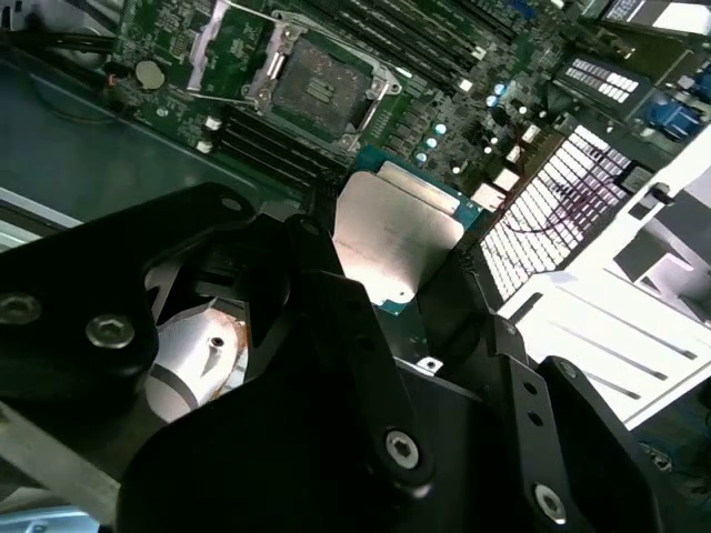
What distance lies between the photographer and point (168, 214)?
9.1 centimetres

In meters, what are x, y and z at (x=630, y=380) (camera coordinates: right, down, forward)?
(0.330, 0.138, 0.520)

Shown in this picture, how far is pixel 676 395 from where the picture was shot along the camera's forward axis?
531 millimetres

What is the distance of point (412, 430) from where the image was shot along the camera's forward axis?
0.214ft

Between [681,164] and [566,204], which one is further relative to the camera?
[566,204]

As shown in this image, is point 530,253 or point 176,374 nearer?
point 530,253

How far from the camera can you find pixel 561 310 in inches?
18.20

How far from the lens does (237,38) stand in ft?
1.01

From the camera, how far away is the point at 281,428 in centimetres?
6.6

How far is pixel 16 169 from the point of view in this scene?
9.01 inches

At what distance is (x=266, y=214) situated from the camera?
116mm

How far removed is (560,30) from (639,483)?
311 mm

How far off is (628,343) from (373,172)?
0.48m

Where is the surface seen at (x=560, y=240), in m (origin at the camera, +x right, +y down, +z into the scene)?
(0.121, -0.014, 0.256)

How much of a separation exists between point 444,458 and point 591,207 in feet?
0.71

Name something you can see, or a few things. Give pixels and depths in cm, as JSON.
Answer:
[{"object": "socket", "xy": [317, 82], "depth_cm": 32.0}, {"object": "cpu", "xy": [393, 228], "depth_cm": 14.3}]

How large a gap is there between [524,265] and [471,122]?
0.12m
